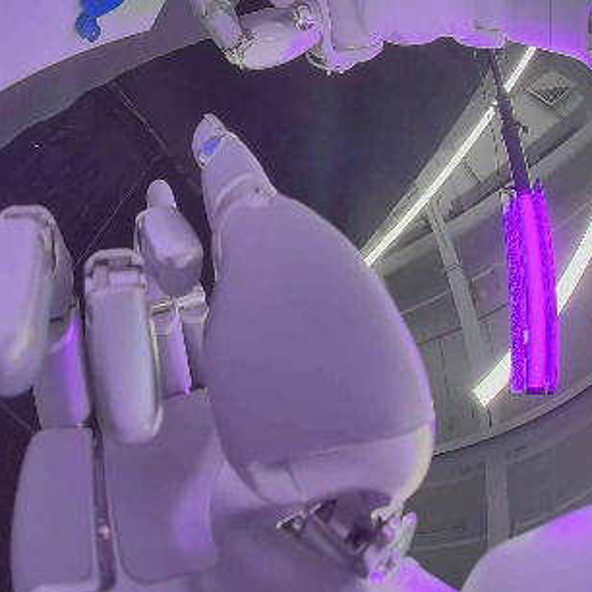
Which is farther out, the spot at x=111, y=24 or the spot at x=29, y=18? spot at x=111, y=24
which is deeper the spot at x=8, y=163 or the spot at x=407, y=258 spot at x=407, y=258
What distance is the spot at x=151, y=12 from the camera at? (Unit: centimetres) No need to be exact. 22
Would you say the spot at x=426, y=277 sits under 100 cm away from the camera? Write 1 for yes and 0 for no. 0
The spot at x=469, y=314 — depth? (Unit: centimetres) No need to be exact. 196
